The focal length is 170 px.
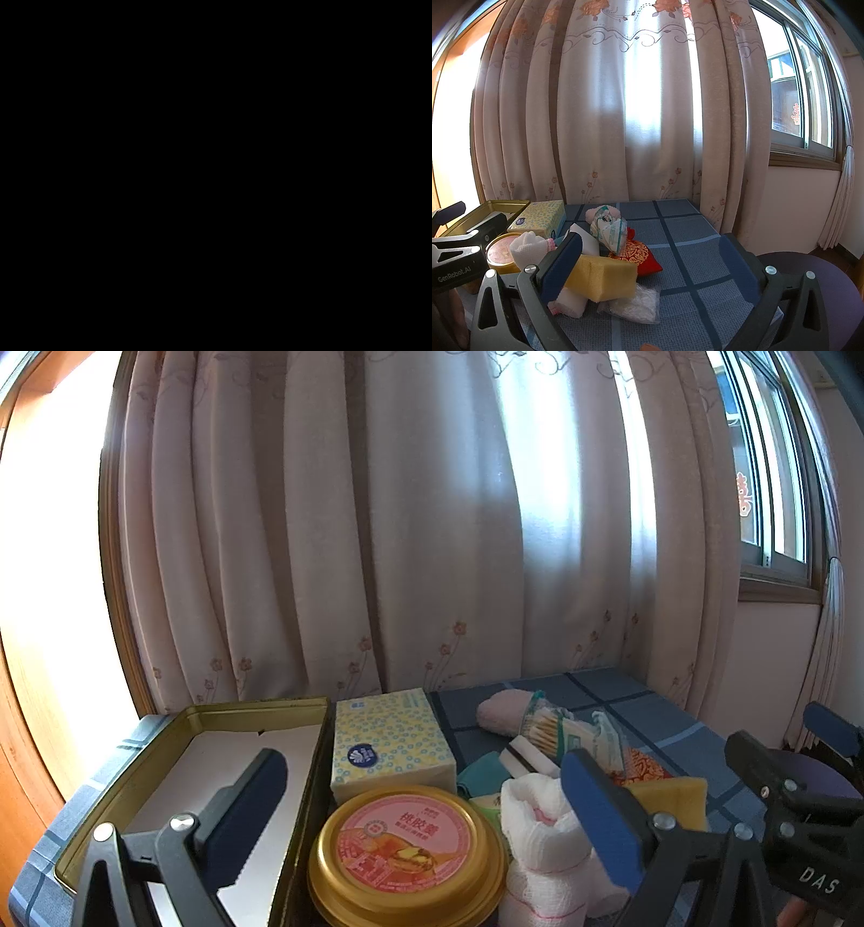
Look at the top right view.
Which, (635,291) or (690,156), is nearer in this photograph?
(635,291)

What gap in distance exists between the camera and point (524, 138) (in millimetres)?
368

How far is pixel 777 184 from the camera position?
1.807 ft

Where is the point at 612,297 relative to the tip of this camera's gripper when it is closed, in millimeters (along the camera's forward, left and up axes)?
(3, 38, -72)

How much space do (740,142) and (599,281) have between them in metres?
0.362

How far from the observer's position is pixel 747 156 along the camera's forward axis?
0.398 m

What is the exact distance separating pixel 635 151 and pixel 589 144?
0.127 m

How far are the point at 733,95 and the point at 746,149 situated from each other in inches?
6.38

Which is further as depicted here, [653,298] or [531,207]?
[531,207]

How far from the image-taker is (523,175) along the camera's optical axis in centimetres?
40.1

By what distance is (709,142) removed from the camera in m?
0.355

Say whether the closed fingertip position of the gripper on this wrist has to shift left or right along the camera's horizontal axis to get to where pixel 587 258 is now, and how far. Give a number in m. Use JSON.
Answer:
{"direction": "left", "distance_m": 0.064}

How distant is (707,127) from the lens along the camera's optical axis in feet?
1.139

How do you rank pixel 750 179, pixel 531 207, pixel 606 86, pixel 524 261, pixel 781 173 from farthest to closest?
pixel 781 173 → pixel 750 179 → pixel 606 86 → pixel 531 207 → pixel 524 261

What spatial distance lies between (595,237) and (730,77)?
43.1 cm

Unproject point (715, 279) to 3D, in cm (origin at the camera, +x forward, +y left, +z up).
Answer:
(20.6, -9.7, -14.0)

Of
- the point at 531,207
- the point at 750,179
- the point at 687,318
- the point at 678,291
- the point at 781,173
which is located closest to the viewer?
the point at 687,318

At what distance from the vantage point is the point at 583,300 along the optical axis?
5.83 inches

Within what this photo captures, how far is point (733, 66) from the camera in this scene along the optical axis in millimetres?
270

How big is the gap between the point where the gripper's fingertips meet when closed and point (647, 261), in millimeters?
113

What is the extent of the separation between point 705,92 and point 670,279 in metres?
0.377

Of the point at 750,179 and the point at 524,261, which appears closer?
the point at 524,261

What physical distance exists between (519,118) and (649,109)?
38.3cm

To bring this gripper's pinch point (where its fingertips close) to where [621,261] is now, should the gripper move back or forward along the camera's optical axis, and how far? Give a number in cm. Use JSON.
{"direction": "forward", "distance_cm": 3.2}

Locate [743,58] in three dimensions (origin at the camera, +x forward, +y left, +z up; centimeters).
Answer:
(31.1, -26.2, 36.0)

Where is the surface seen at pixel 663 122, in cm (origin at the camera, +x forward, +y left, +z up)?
(41.8, -3.4, 16.6)

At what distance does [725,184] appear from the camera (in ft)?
1.172
